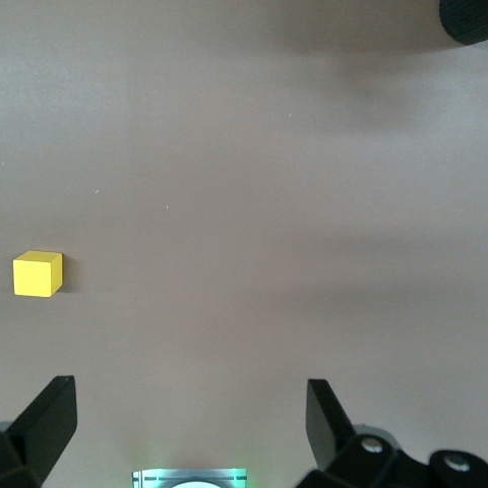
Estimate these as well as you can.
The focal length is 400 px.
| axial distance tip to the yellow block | 36.2 cm |
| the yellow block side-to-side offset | 23.1 cm left |
